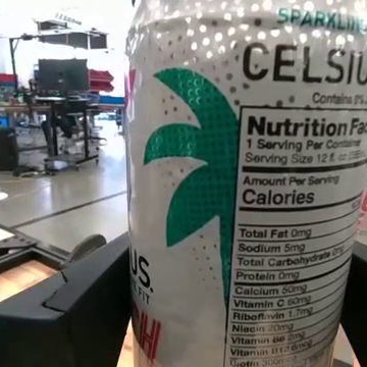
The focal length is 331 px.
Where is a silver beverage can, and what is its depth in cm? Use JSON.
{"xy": [256, 184], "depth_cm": 6.2}
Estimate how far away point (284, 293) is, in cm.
6.9
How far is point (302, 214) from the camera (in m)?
0.065
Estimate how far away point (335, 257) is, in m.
0.073
